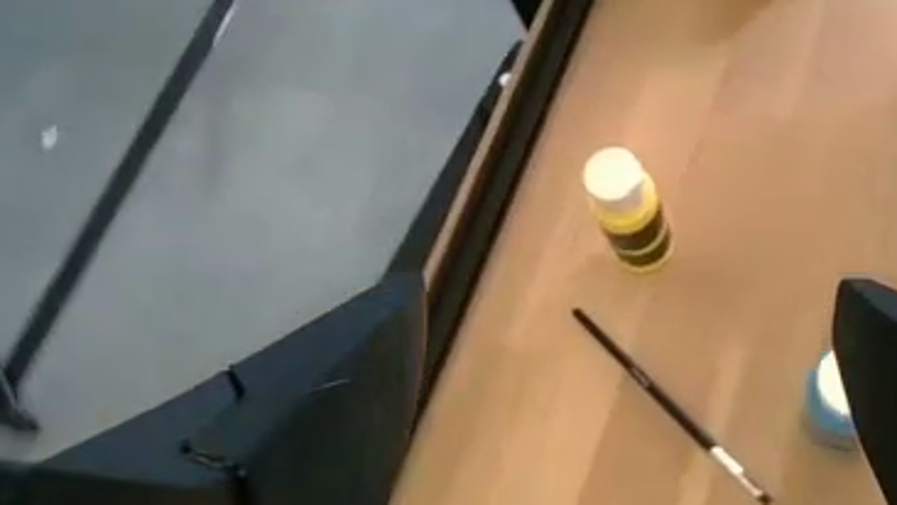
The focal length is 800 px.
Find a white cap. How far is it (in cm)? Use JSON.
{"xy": [613, 172], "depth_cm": 36.8}
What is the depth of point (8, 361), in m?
1.58
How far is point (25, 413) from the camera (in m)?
1.51
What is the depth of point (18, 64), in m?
1.96
